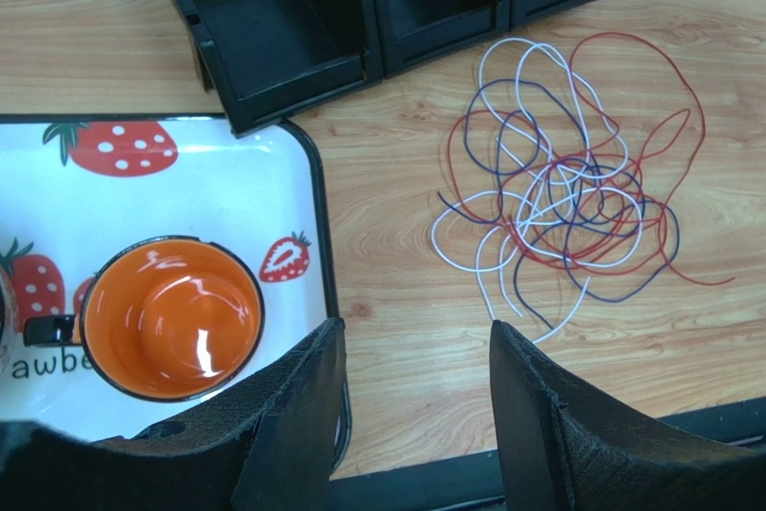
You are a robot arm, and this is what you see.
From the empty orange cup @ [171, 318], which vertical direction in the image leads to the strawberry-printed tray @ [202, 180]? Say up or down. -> up
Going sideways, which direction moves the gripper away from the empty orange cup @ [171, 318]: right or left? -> right
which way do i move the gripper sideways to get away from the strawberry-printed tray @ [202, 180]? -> right
